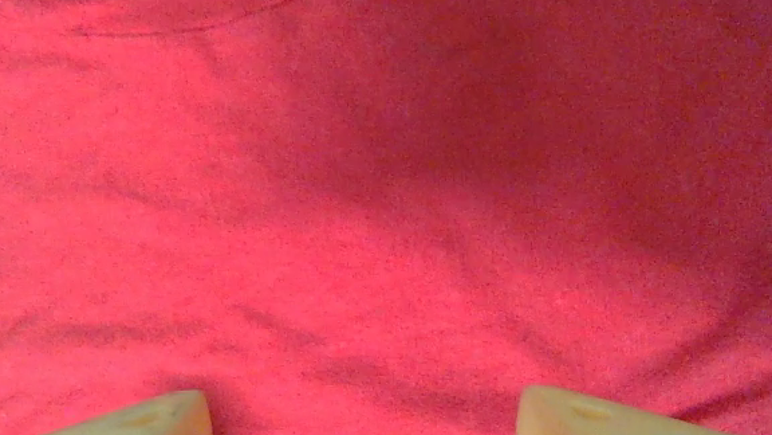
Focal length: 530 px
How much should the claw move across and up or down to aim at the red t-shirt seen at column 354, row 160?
left 2 mm; up 21 mm

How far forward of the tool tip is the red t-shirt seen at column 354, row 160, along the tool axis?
75 mm

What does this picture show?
A close view of wrinkled reddish-pink cloth, partly in shadow, with two pale yellow gripper fingertips at the bottom edge.

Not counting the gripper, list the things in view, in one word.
Fabric

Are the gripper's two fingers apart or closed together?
The two fingers are apart, with a wide gap between them.

